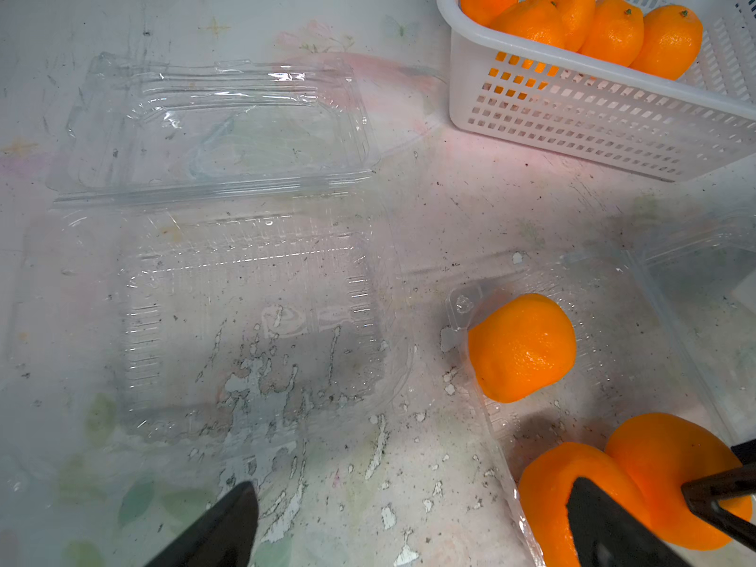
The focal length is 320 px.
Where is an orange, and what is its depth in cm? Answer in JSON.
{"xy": [522, 349], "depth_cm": 19.6}
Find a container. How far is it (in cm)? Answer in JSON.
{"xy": [676, 351], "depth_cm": 29.0}
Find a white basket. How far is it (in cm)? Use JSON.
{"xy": [538, 95], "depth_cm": 27.3}
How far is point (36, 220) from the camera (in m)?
0.23
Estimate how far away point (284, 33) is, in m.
0.33
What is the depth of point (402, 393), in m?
0.24
